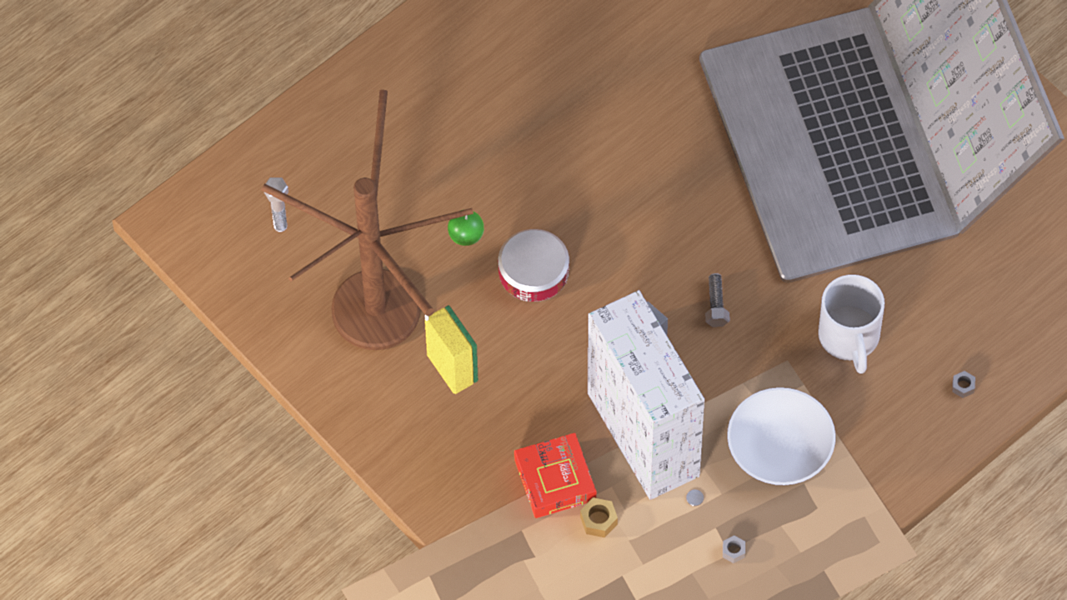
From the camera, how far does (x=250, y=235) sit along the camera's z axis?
197.92 inches

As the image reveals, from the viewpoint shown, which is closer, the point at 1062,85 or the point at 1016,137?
the point at 1016,137

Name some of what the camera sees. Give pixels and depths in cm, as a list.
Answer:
- sponge [452, 349]: 472.4 cm
- nut [735, 542]: 482.3 cm

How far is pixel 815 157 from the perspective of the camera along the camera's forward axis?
16.590ft

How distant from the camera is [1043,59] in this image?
19.663 feet

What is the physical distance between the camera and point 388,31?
5160mm

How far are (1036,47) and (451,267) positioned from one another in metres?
1.34

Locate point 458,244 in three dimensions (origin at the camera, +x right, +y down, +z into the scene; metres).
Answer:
(-0.091, -0.067, 5.019)

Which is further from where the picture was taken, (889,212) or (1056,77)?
(1056,77)

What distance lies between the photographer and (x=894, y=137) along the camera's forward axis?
5068mm

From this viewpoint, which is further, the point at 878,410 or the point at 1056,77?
the point at 1056,77

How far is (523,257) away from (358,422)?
28.4 cm

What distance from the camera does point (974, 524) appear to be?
5653 millimetres

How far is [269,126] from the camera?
5098 millimetres

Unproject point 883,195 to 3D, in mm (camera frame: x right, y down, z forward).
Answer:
(424, -127, 5031)

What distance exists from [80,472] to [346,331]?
874 mm

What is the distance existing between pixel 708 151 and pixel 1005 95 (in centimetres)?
37.8

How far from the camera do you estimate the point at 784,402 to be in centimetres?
489.7
